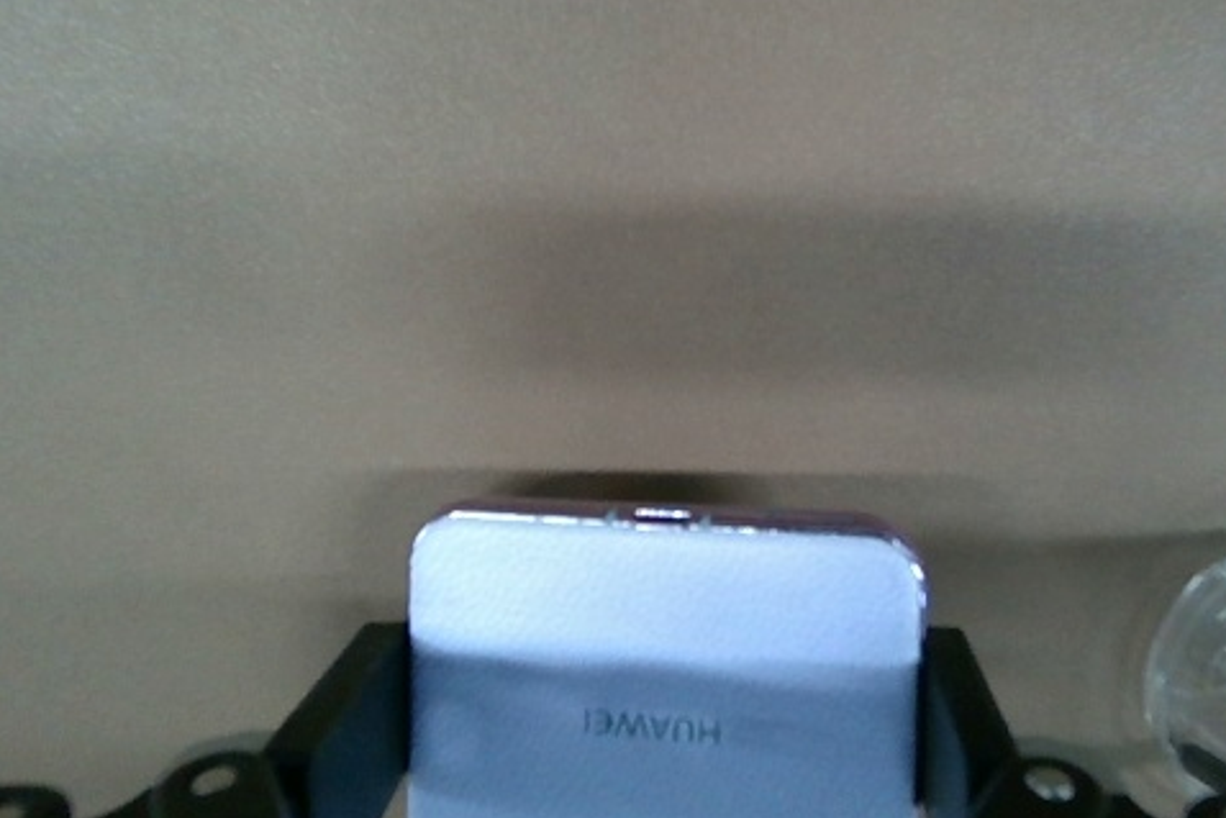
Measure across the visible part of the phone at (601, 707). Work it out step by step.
Real size ≈ 7.2 cm
Endpoints: (414, 707), (916, 707)
Apparent size = 916 - 414 = 502 px
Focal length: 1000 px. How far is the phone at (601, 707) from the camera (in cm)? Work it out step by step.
Depth = focal length × real size / apparent size = 1000 × 7.2 / 502 = 14.3 cm
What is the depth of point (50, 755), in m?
0.167
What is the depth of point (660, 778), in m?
0.141
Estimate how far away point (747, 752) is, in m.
0.141
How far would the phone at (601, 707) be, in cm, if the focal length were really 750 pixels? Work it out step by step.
Depth = focal length × real size / apparent size = 750 × 7.2 / 502 = 10.8 cm
